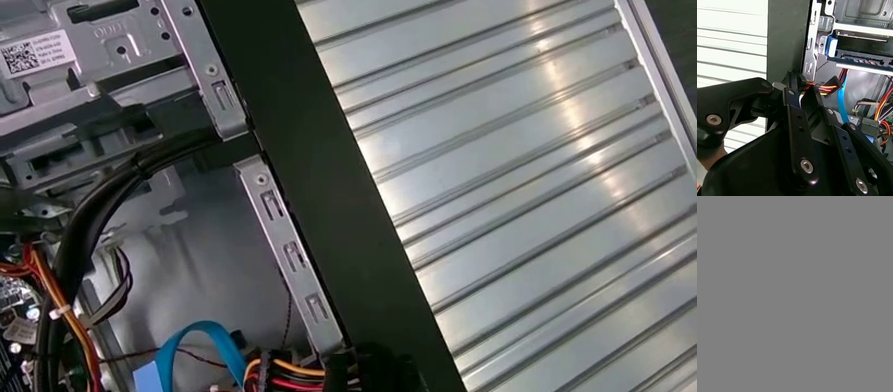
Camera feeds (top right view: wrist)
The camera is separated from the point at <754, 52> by 346 millimeters.
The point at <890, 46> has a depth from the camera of 149 millimeters.
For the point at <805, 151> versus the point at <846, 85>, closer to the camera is the point at <805, 151>.
